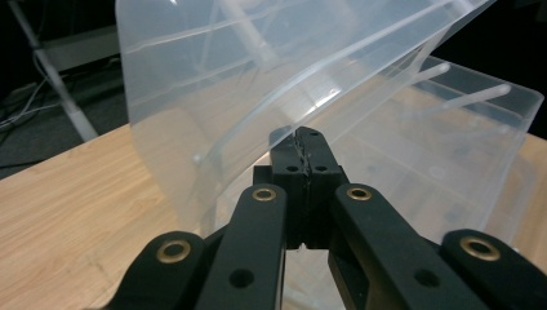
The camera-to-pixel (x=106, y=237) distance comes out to 34 cm.
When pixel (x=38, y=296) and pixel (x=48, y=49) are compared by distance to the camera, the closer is pixel (x=38, y=296).
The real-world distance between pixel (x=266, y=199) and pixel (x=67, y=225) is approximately 38 cm.
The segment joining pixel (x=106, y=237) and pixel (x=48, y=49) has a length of 144 cm.
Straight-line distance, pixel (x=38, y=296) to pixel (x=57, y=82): 145 cm.
